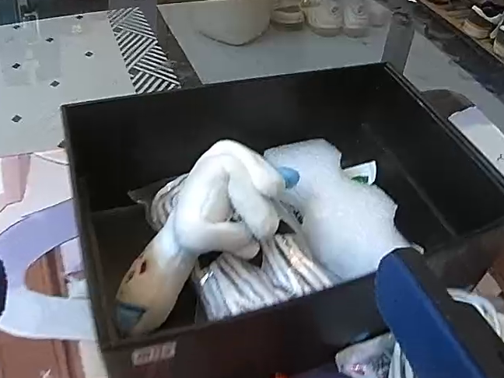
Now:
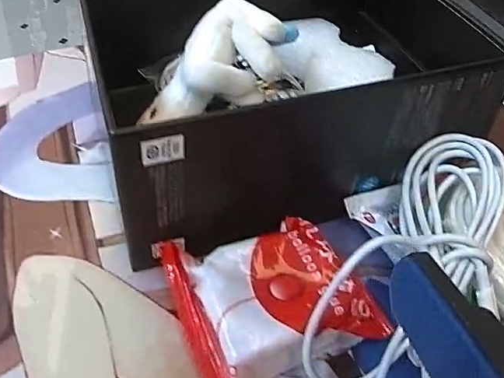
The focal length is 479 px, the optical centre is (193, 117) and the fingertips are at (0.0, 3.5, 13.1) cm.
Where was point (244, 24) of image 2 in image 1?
[242, 180]
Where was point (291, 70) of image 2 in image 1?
[288, 208]
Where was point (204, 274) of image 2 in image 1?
out of view
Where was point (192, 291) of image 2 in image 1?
out of view
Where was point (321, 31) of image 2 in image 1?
[321, 158]
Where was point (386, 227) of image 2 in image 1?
out of view
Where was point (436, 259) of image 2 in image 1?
out of view
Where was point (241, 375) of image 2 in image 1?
out of view
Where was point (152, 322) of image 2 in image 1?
out of view
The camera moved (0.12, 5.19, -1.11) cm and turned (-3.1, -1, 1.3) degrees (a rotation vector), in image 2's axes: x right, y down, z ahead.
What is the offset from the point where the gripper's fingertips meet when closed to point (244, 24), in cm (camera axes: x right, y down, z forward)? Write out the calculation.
In image 1: (242, 180)
Lens distortion: small
With the camera's turn undone = (242, 180) rotated by (3.1, 1, -1.3) degrees = (251, 153)
Disparity in y = 153 - 24 = 129 px
Pixels from centre = 153 - 117 = 36 px
Depth = (focal length * move down - pixels from centre * move ahead) / disparity = (479 * 5.19 - 36 * (-1.11)) / 129 = (2486.01 - (-39.96)) / 129 = 2525.97 / 129 = 19.6 cm
Right of the camera = (x - centre x) * depth / focal length = (244 - 193) * 19.6 / 479 = 2.1 cm
Down from the camera = (y - centre y) * depth / focal length = (24 - 117) * 19.6 / 479 = -3.8 cm
From the fingertips = (right, down, depth) - fingertips = (2.1, -3.8, 19.6) - (0.0, 3.5, 13.1) = (2.1, -7.3, 6.5) cm
Would closing now pinch that exact spot? no
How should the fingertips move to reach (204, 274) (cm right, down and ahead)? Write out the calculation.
In image 1: out of view, so can't triangulate
Depth: about 15.5 cm
Right of the camera: about 0.4 cm
Down from the camera: about 5.3 cm
From the fingertips = (right, down, depth) - fingertips = (0.4, 5.3, 15.5) - (0.0, 3.5, 13.1) = (0.4, 1.8, 2.4) cm
Would closing now pinch that exact spot? no
